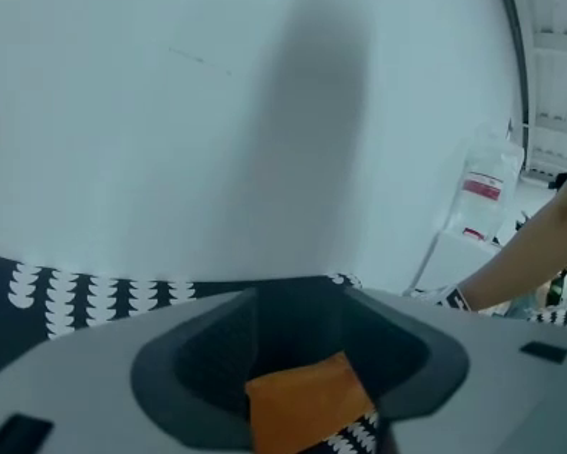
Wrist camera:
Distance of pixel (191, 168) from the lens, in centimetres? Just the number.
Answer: 31.8
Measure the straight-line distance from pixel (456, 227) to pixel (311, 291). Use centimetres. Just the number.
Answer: 87.1
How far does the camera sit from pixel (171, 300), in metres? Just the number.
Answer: 0.357
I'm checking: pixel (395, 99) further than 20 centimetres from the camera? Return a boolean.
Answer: True
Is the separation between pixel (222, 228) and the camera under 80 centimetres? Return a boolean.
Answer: True
